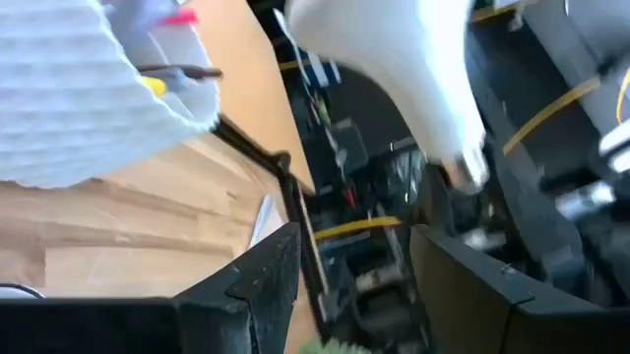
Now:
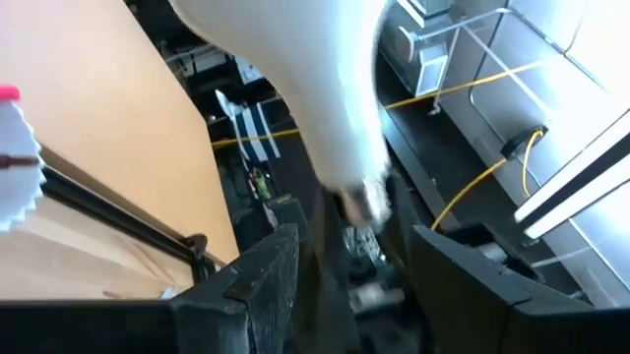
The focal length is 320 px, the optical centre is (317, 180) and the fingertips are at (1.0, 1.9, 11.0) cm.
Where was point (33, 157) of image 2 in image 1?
[219, 71]
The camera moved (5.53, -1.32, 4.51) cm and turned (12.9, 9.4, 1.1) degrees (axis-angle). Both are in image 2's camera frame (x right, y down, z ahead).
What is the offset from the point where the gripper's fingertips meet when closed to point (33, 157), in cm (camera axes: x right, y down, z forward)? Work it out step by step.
In image 1: (219, 71)
Lens distortion: small
Corrected for the turn = (219, 71) rotated by (-12.9, -9.4, -1.1) degrees = (163, 145)
Parallax in x = 163 - 33 = 130 px
Pixels from centre = 163 - 317 = -154 px
Depth = (focal length * move right - pixels from centre * move ahead) / parallax = (320 * 5.53 - (-154) * 4.51) / 130 = (1769.6 - (-694.54)) / 130 = 2464.14 / 130 = 19.0 cm
Right of the camera: about -17.1 cm
Down from the camera: about -1.4 cm
From the fingertips = (right, down, depth) - fingertips = (-17.1, -1.4, 19.0) - (1.0, 1.9, 11.0) = (-18.1, -3.3, 8.0) cm
Would the fingertips close on that exact spot? no
